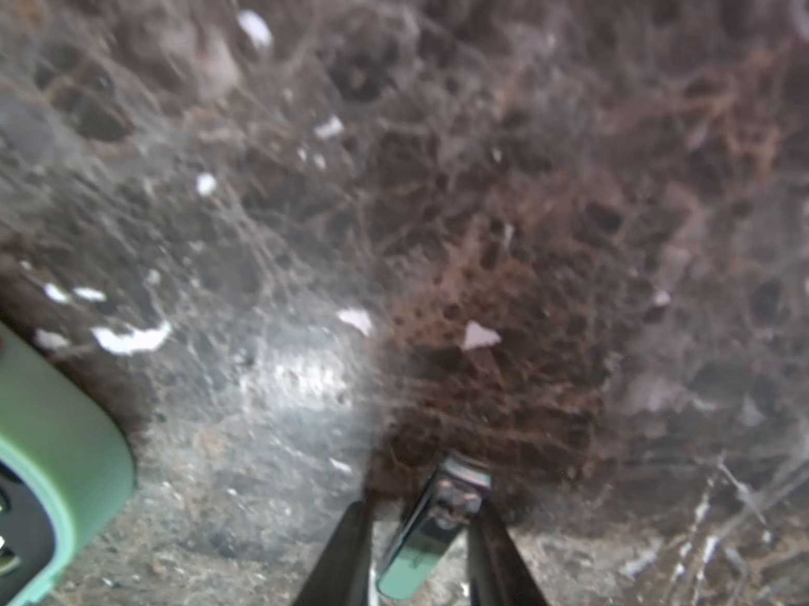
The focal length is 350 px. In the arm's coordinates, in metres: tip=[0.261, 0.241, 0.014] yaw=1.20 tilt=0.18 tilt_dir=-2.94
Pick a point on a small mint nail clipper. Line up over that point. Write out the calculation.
Small mint nail clipper: at (431, 531)
Going straight down, the gripper lands at: (420, 516)
Error right in the picture ≈ 0.004 m
Error up in the picture ≈ 0.001 m
Picture right, in the arm's axes = (cos(yaw), sin(yaw)) = (cos(1.20), sin(1.20)) = (0.362, 0.932)
Picture up, in the arm's axes = (-sin(yaw), cos(yaw)) = (-0.932, 0.362)
Move = error right × picture right + error up × picture up = 0.004 × (0.362, 0.932) + 0.001 × (-0.932, 0.362) = (0.001, 0.004) m
New position = tip + move = (0.261, 0.241) + (0.001, 0.004) = (0.262, 0.245) m
Distance to move = √(0.001² + 0.004²) = 0.004 m
Lined up before moving (within 0.02 m)? 0.004 < 0.02, so yes
